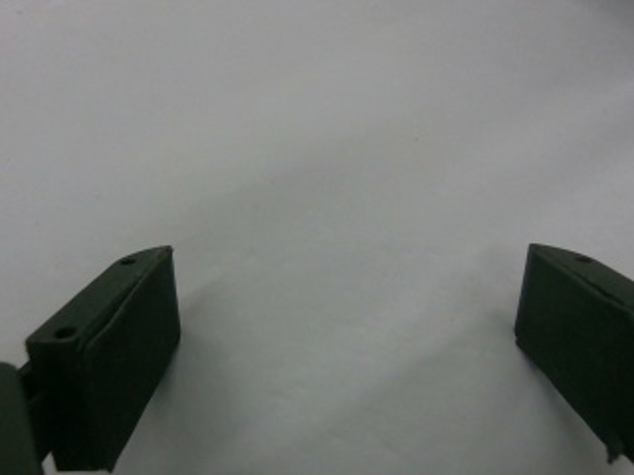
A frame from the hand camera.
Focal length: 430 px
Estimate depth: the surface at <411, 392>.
about 9.8 centimetres
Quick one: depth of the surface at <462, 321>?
about 10.6 centimetres
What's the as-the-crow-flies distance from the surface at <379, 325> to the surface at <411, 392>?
about 1.7 centimetres
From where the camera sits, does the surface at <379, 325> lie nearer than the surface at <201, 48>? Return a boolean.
true
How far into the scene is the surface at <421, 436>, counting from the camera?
about 9.4 centimetres
